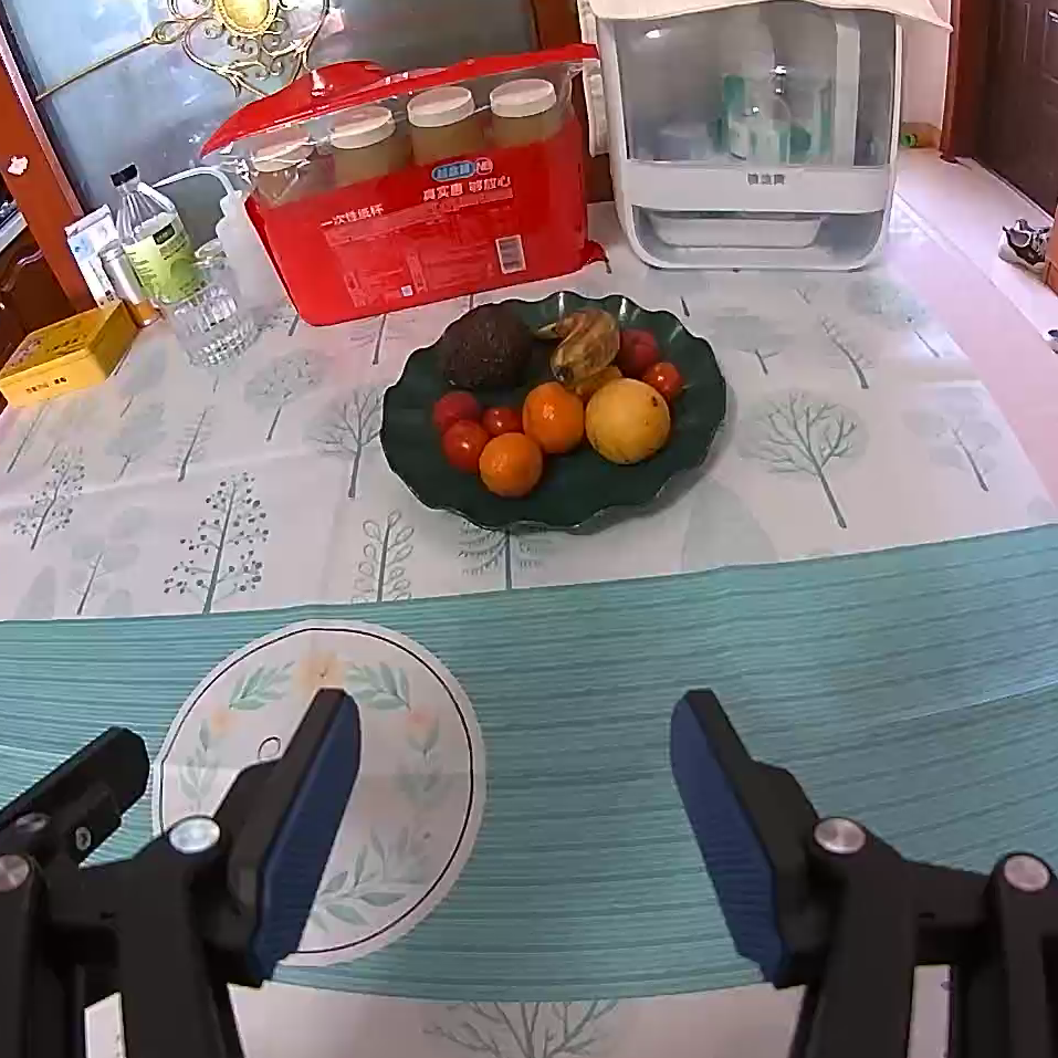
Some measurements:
Question: How far does the dark avocado lie from the point of view of this shot?
a: 47.3 cm
b: 27.5 cm
c: 81.3 cm
d: 16.0 cm
Answer: a

Question: Give me the width of the yellow fruit seen at (x=625, y=417), please.
a: 3.7 cm
b: 5.3 cm
Answer: b

Question: Looking at the dark avocado, how wide is it?
a: 4.4 cm
b: 2.8 cm
c: 11.0 cm
d: 7.0 cm
Answer: d

Question: Report the depth value at the white dispenser box.
a: 42.8 cm
b: 27.9 cm
Answer: a

Question: Estimate depth: the yellow fruit seen at (x=625, y=417).
a: 24.3 cm
b: 14.5 cm
c: 8.6 cm
d: 40.9 cm
Answer: d

